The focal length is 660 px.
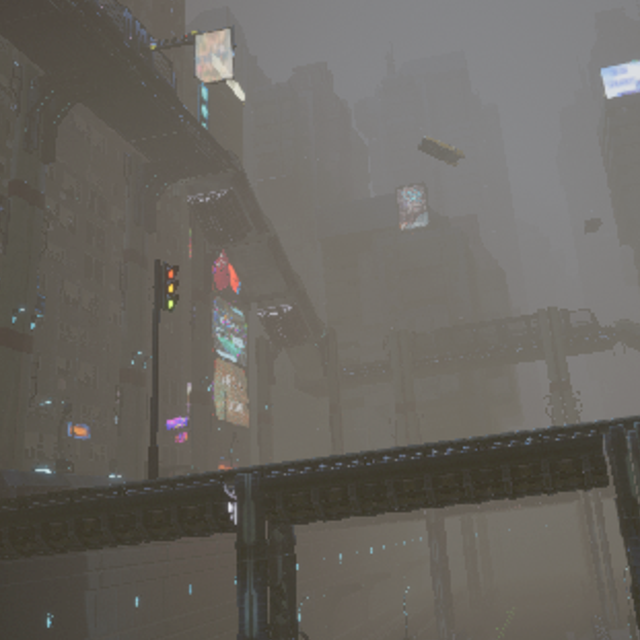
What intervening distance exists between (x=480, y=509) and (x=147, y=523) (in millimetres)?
36217

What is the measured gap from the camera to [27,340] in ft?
135

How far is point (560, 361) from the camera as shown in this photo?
213 ft

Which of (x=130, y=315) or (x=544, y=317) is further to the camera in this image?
(x=544, y=317)

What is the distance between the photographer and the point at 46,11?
129ft

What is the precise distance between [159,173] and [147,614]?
3101cm

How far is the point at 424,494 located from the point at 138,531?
1058cm

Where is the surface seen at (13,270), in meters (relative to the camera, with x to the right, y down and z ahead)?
(-16.45, -2.74, 41.02)

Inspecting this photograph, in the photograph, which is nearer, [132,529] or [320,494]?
[320,494]

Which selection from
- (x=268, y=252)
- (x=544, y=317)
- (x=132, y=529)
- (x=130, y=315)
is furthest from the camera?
(x=544, y=317)

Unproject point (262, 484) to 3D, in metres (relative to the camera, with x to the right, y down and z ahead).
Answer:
(-1.78, 5.80, 24.02)

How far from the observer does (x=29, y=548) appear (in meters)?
27.2

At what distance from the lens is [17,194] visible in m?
42.3

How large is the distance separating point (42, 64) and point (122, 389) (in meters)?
21.0

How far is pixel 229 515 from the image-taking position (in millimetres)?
24617

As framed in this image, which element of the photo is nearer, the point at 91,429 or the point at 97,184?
the point at 91,429

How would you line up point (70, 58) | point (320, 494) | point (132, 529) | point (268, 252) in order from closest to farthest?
point (320, 494), point (132, 529), point (70, 58), point (268, 252)

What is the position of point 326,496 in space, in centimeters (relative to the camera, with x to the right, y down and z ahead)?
(42, 617, 2331)

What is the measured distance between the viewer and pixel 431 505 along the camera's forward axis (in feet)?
74.2

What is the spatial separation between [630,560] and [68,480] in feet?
92.0

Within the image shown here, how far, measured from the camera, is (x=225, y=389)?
74.8m

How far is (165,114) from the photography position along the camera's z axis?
48.1 m

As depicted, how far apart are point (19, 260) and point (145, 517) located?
21884mm
